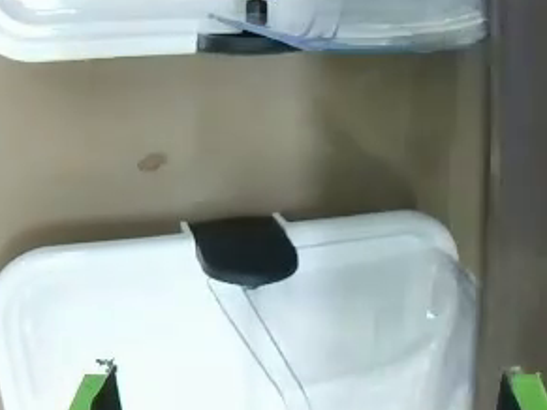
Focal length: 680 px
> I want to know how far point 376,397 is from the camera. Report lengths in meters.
0.497 m.
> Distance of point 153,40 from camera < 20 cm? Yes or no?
No.
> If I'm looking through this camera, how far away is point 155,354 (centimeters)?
43.0 cm or so.
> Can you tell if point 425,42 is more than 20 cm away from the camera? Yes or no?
Yes.
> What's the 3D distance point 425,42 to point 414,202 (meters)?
Looks like 0.115 m.
